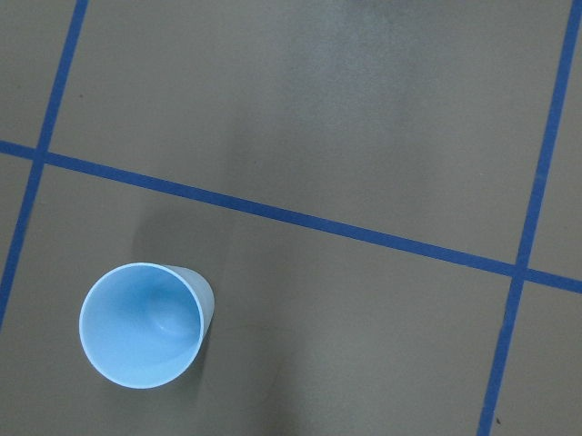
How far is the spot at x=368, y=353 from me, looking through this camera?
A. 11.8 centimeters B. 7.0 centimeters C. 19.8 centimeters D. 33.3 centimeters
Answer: D
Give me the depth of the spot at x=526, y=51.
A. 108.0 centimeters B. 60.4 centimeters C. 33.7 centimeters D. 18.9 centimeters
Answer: C
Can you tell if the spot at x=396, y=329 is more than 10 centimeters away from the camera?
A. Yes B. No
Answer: A
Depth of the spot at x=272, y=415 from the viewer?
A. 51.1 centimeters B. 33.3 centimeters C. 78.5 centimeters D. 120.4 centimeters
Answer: B
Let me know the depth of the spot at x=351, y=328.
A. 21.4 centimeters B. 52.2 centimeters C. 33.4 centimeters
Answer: C
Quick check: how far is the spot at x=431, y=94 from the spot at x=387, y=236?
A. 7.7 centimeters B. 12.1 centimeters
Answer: B
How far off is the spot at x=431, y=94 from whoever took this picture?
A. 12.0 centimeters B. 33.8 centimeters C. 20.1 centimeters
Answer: B
